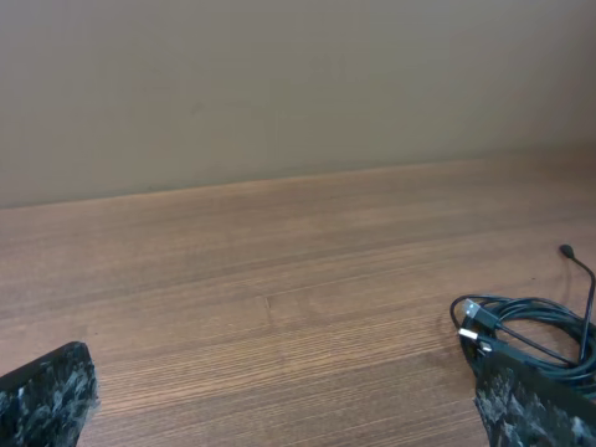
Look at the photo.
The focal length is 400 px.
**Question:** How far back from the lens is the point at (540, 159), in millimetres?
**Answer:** 709

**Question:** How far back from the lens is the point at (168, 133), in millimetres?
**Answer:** 580

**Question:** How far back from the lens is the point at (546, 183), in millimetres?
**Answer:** 617

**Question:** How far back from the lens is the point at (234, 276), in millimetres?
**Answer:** 417

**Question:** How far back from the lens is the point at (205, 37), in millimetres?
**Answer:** 533

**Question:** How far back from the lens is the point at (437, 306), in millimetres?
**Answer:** 375

